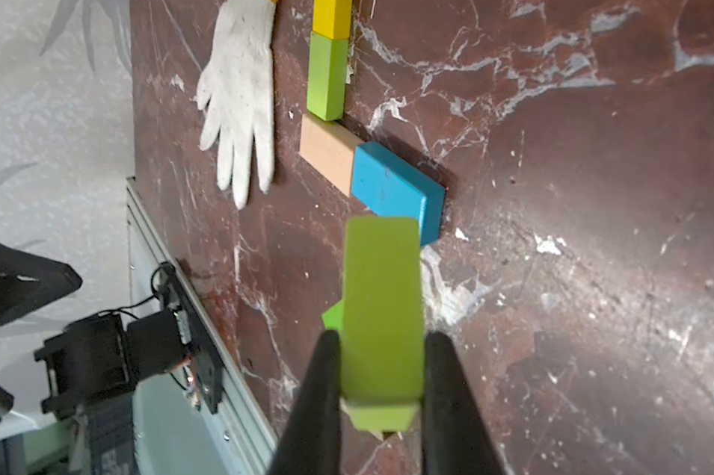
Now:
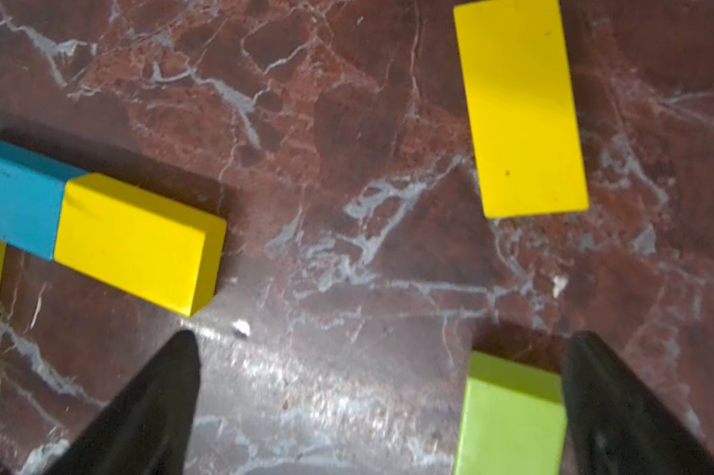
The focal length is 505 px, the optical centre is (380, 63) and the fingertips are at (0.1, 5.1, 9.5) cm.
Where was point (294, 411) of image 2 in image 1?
[555, 40]
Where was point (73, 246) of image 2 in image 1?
out of view
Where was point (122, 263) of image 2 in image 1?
out of view
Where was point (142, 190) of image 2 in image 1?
out of view
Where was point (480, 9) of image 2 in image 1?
out of view
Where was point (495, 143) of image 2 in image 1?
out of view
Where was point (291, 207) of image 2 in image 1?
out of view
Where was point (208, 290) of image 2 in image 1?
out of view
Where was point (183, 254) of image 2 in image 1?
out of view
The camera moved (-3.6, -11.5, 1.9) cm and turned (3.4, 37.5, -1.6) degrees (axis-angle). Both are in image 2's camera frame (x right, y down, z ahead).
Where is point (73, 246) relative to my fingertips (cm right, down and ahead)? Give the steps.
Match in image 1: out of view, so can't triangulate
Estimated depth ≈ 18.8 cm
Right of the camera ≈ -11.4 cm
Down from the camera ≈ 6.4 cm
From the fingertips = (right, down, depth) - fingertips = (-11.4, 6.4, 18.8) - (0.1, 5.1, 9.5) = (-11.5, 1.3, 9.3) cm
Between the fingers? no
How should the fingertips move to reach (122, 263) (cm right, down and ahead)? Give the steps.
Match in image 1: out of view, so can't triangulate
Estimated depth ≈ 18.3 cm
Right of the camera ≈ -9.3 cm
Down from the camera ≈ 6.8 cm
From the fingertips = (right, down, depth) - fingertips = (-9.3, 6.8, 18.3) - (0.1, 5.1, 9.5) = (-9.4, 1.7, 8.8) cm
Between the fingers? no
